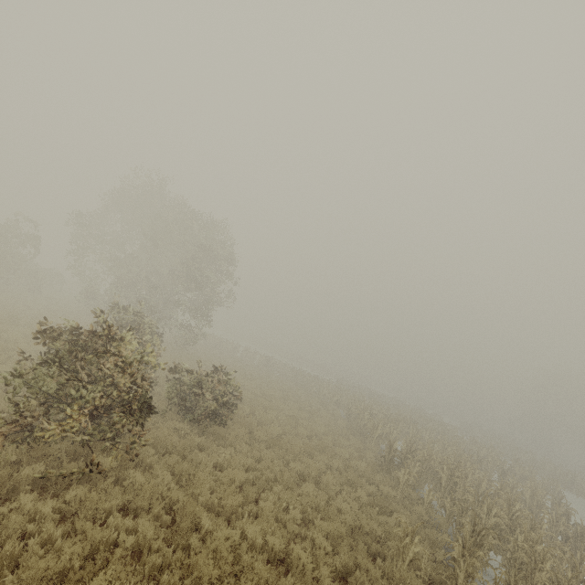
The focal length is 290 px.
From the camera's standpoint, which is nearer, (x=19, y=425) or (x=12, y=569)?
(x=12, y=569)

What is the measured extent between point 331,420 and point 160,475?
13.9 m

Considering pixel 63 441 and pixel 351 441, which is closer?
pixel 63 441

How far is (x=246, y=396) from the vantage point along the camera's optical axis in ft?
57.5

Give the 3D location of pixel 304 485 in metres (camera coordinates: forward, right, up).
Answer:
(9.71, 0.41, -6.42)

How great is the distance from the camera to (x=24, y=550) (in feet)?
15.2

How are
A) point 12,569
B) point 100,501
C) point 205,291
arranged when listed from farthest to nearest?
1. point 205,291
2. point 100,501
3. point 12,569

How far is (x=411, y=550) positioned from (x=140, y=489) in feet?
21.7

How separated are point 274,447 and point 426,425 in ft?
78.8

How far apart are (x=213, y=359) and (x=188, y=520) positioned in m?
21.9

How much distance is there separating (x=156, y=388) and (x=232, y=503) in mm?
7920

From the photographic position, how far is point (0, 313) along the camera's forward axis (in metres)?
16.3

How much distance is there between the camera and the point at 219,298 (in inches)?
1130

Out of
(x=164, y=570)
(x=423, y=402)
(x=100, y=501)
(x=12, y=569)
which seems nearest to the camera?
(x=12, y=569)

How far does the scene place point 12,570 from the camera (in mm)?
4469

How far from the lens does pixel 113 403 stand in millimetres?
7777

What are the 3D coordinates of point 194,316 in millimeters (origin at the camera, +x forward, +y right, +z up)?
(23766, -7984, -1968)

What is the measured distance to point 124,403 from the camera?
23.1 ft

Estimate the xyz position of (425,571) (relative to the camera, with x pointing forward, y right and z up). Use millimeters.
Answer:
(7426, 3376, -7089)

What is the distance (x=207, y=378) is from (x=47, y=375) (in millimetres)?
5760

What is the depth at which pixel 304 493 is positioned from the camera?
9.03 metres

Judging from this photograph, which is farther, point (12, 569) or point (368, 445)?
point (368, 445)
